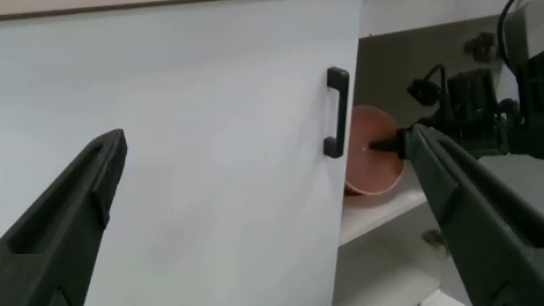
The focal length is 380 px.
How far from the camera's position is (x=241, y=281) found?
43.1 cm

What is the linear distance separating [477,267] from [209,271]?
335mm

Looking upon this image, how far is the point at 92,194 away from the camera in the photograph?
0.317 ft

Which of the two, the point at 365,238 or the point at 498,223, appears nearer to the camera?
the point at 498,223

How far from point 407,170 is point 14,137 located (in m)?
0.66

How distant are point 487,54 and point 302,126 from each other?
46.7cm

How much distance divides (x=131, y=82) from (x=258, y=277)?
275 millimetres

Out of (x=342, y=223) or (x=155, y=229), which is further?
(x=342, y=223)

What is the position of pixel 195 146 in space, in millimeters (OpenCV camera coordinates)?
(-68, -6, 333)

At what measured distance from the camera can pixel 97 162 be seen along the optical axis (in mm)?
104

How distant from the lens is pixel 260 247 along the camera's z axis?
16.92 inches

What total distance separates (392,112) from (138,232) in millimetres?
677

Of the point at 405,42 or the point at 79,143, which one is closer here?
the point at 79,143

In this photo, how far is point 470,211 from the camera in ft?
0.33

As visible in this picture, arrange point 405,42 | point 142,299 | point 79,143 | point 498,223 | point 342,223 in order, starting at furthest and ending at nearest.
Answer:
1. point 405,42
2. point 342,223
3. point 142,299
4. point 79,143
5. point 498,223

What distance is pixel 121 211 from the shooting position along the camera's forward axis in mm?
311

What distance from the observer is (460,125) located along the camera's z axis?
1.892ft

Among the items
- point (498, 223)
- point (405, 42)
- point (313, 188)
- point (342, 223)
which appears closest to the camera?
point (498, 223)

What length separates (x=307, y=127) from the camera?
41.0 centimetres

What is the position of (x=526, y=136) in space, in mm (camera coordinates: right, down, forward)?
(334, -21, 527)

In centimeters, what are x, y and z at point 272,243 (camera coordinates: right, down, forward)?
(0.0, 10.5, 43.9)

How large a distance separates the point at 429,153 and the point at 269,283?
14.98 inches

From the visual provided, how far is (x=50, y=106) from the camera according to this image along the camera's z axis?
253 millimetres
